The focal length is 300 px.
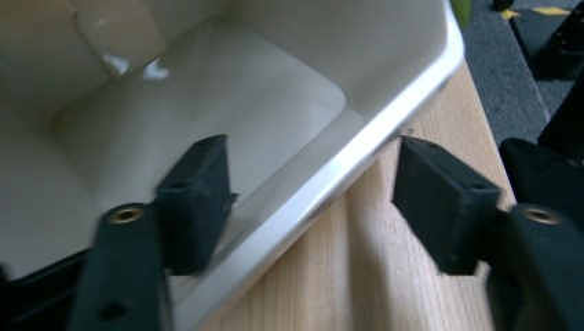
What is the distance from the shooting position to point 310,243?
0.459ft

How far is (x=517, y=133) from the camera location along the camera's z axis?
822 millimetres

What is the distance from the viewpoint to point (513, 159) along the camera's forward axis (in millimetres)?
226
